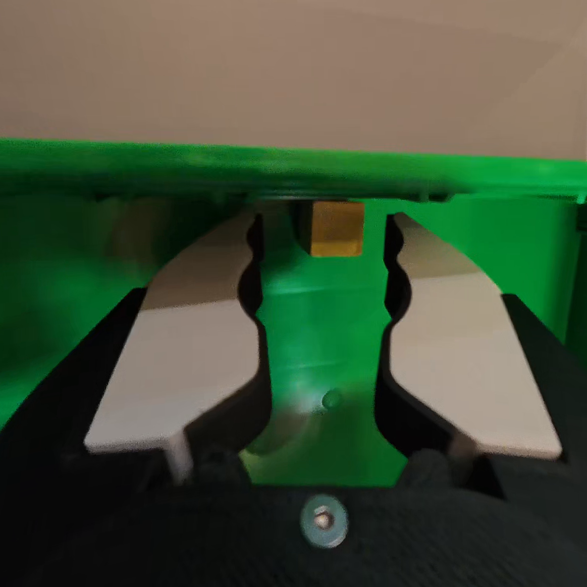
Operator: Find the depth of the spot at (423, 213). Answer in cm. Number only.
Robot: 17.2
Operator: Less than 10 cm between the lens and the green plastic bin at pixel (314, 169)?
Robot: yep
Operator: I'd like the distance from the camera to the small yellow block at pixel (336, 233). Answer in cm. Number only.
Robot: 14.3
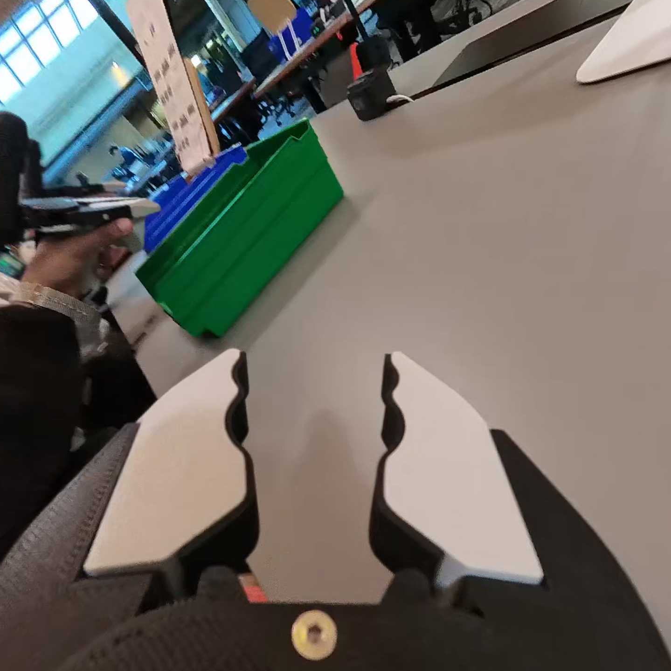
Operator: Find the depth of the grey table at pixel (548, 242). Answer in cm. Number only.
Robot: 26.5
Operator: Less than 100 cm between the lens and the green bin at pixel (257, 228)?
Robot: yep
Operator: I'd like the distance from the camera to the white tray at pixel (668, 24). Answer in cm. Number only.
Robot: 34.0
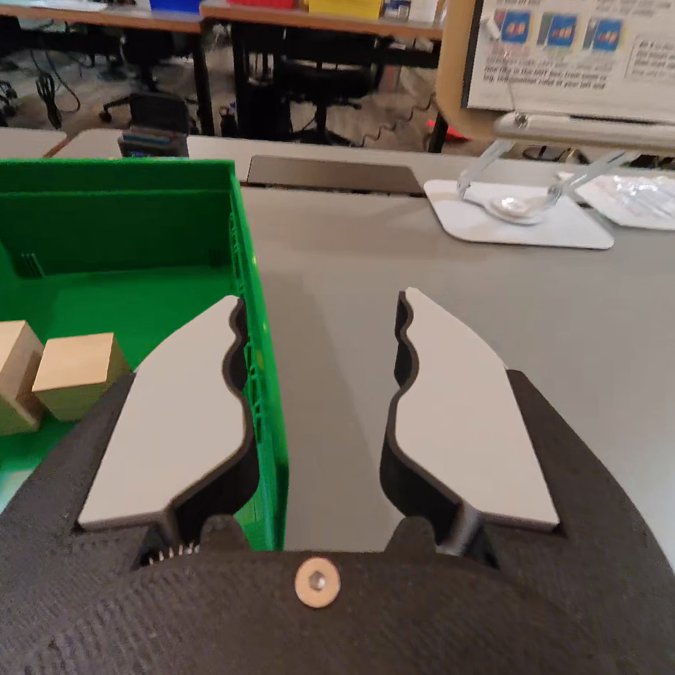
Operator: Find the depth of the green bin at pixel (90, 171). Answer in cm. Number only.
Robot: 28.6
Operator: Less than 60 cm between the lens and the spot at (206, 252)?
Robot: yep
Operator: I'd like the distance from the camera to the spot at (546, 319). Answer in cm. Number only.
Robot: 37.6
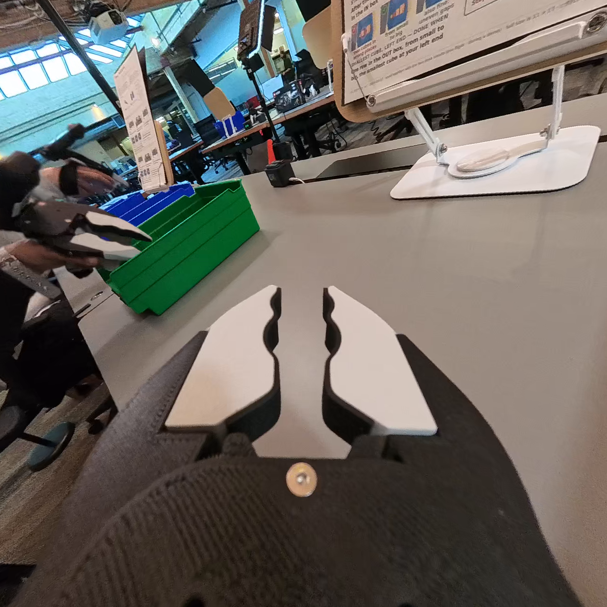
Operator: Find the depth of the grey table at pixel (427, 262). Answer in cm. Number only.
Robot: 28.5
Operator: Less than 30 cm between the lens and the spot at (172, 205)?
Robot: nope
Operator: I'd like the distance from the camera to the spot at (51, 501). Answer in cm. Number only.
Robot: 115.7
